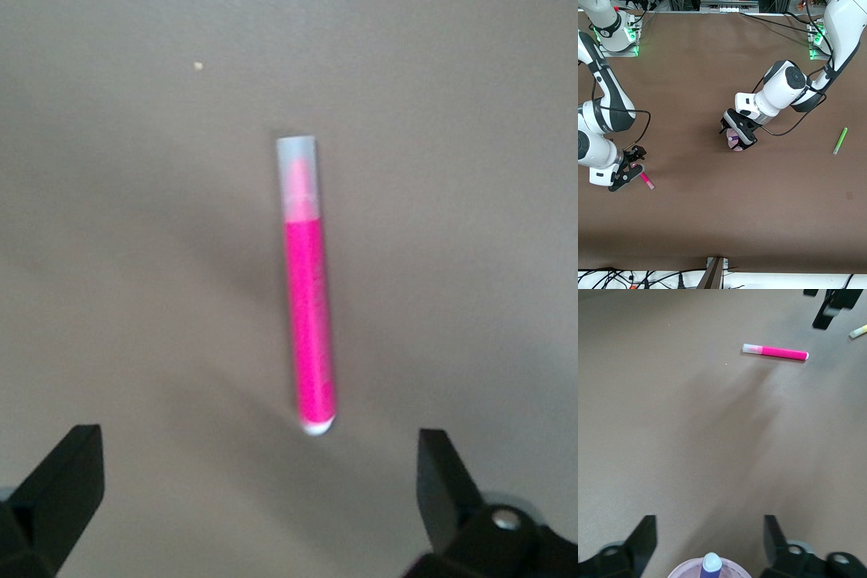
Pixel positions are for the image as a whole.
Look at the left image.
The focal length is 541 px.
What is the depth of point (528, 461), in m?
0.248
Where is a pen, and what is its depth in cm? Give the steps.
Pixel: (309, 300)
Edge pixels: (295, 137), (318, 433)
Span in the image = sqrt((318 - 295)^2 + (433 - 137)^2) = 297 px
Physical span: about 13.0 cm
Distance = focal length * physical span / span in the image = 541 * 13.0 / 297 = 23.7 cm
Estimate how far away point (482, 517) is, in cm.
10.6
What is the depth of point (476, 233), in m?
0.232
